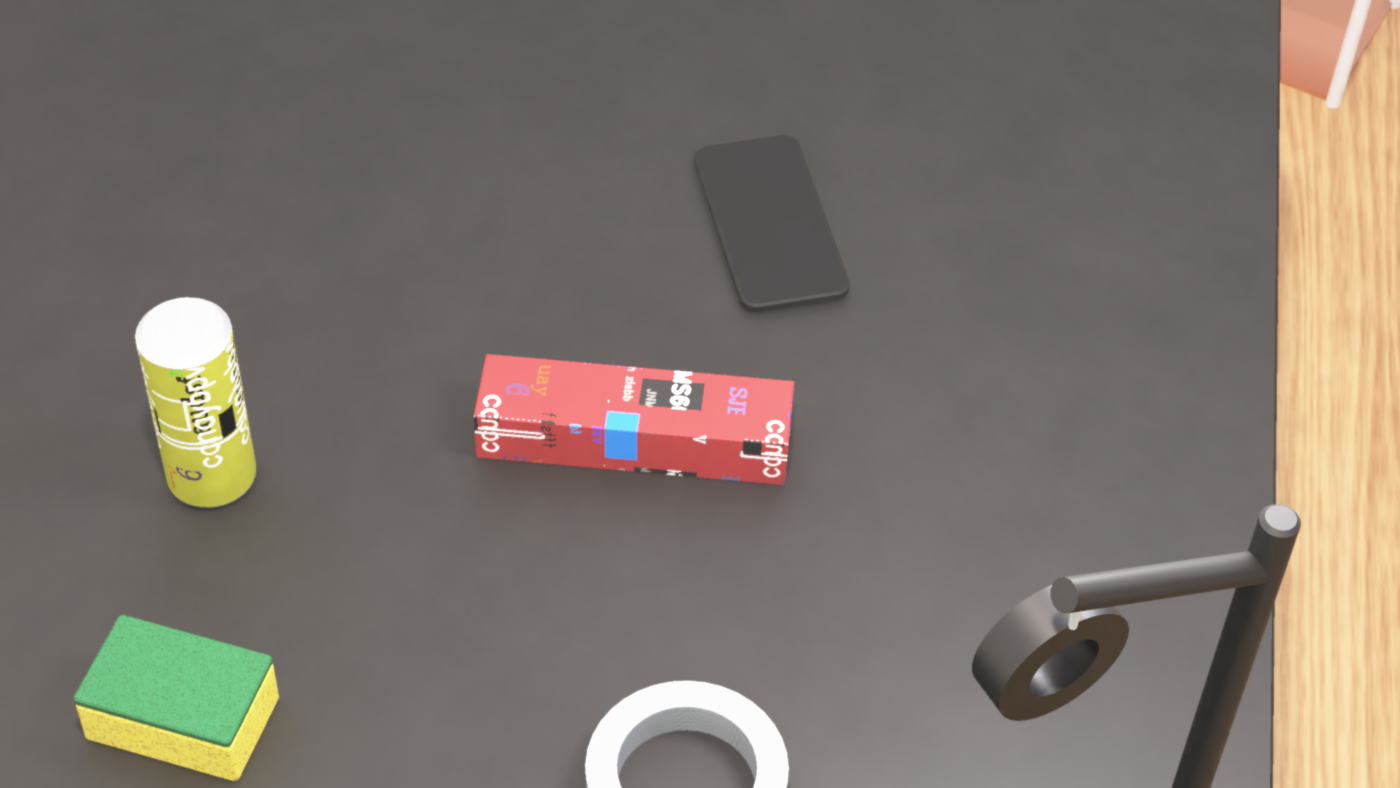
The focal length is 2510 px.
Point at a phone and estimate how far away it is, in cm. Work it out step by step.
Position in the image: (771, 223)
Endpoints: (719, 239), (821, 206)
Apparent size = sqrt((821 - 719)**2 + (239 - 206)**2) = 107 px
Physical size ~ 7.3 cm
Depth = focal length * physical size / apparent size = 2510 * 7.3 / 107 = 171.2 cm
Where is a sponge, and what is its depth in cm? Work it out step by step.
Position in the image: (177, 697)
Endpoints: (88, 671), (266, 722)
Apparent size = sqrt((266 - 88)**2 + (722 - 671)**2) = 185 px
Physical size ~ 10.0 cm
Depth = focal length * physical size / apparent size = 2510 * 10.0 / 185 = 135.7 cm
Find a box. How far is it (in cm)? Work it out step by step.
Position in the image: (633, 419)
Endpoints: (476, 405), (789, 433)
Apparent size = sqrt((789 - 476)**2 + (433 - 405)**2) = 314 px
Physical size ~ 18.7 cm
Depth = focal length * physical size / apparent size = 2510 * 18.7 / 314 = 149.5 cm
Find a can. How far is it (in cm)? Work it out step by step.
Position in the image: (197, 401)
Endpoints: (152, 412), (242, 392)
Apparent size = sqrt((242 - 152)**2 + (412 - 392)**2) = 92 px
Physical size ~ 5.1 cm
Depth = focal length * physical size / apparent size = 2510 * 5.1 / 92 = 139.1 cm
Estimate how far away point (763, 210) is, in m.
1.65
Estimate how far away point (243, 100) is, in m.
1.71
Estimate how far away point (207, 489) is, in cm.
146.8
